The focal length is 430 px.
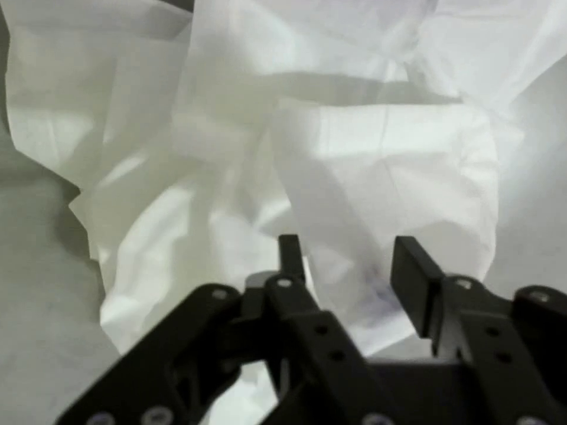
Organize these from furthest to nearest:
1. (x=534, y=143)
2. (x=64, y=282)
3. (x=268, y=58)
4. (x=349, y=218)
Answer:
(x=64, y=282) > (x=534, y=143) > (x=268, y=58) > (x=349, y=218)

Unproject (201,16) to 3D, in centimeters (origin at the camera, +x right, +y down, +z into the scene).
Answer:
(-3.8, -9.1, 20.0)

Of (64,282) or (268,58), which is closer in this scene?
(268,58)

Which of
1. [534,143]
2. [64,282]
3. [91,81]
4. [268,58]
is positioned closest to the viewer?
[268,58]

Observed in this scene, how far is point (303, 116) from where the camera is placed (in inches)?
7.29

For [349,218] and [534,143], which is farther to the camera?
[534,143]

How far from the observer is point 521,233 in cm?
31.9

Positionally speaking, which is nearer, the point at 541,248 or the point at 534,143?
the point at 534,143

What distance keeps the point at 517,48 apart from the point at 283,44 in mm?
135

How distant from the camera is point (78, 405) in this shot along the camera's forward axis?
0.080m

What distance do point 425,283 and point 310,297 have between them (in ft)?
0.137

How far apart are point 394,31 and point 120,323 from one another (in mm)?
216

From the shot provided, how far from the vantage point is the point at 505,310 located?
0.397ft

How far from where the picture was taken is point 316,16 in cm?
20.6

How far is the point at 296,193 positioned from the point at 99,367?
0.281 meters

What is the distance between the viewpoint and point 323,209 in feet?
0.597

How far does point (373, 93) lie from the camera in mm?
228

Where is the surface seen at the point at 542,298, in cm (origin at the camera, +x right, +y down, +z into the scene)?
(7.0, 2.3, 11.9)

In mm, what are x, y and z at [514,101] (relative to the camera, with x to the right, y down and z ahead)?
(142, -68, 270)

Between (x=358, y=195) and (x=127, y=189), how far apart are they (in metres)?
0.135

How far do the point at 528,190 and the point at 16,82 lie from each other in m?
0.326

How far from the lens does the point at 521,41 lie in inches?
9.55

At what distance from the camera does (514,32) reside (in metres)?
0.239
